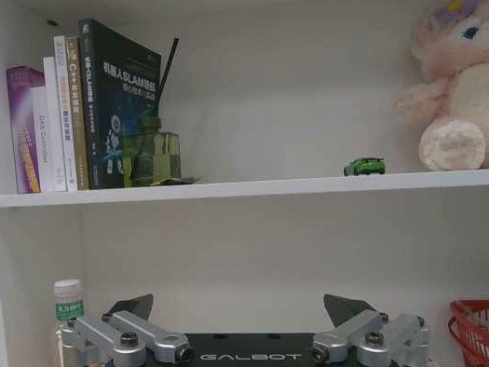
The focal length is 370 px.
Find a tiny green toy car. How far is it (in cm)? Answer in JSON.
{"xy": [364, 166], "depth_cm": 48.6}
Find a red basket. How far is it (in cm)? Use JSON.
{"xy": [484, 333], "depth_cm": 51.6}
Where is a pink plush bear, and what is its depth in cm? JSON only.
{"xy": [464, 47], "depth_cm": 53.3}
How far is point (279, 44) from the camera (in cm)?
67.5
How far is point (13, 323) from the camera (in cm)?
59.0
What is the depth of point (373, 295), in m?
0.69
